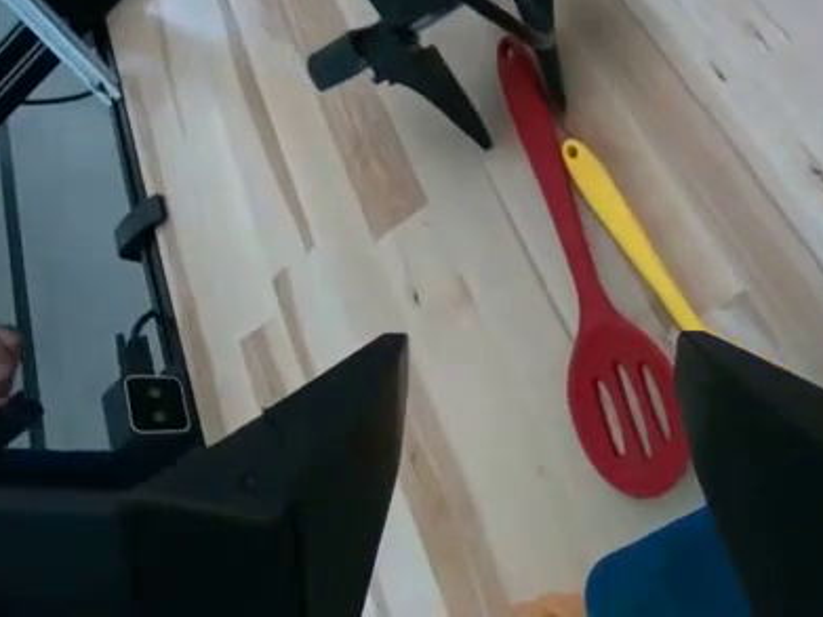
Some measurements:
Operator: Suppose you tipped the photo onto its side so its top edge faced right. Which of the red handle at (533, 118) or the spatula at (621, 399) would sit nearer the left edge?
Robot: the spatula
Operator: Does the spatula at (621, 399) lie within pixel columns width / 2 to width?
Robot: yes
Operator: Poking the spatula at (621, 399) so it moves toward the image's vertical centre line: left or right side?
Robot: right
